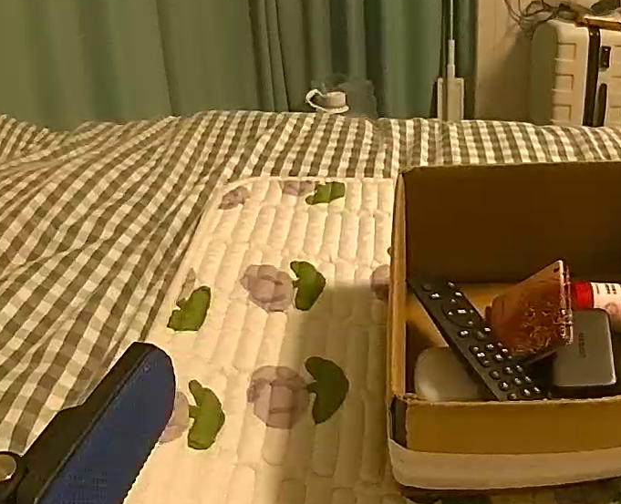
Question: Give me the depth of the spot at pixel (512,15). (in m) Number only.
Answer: 1.938

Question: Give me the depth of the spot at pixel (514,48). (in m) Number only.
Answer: 2.001

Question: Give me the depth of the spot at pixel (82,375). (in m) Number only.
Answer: 0.312

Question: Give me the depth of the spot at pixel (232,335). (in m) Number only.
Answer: 0.382

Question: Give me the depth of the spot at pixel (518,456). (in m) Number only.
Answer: 0.250

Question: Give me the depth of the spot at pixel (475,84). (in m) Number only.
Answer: 2.132

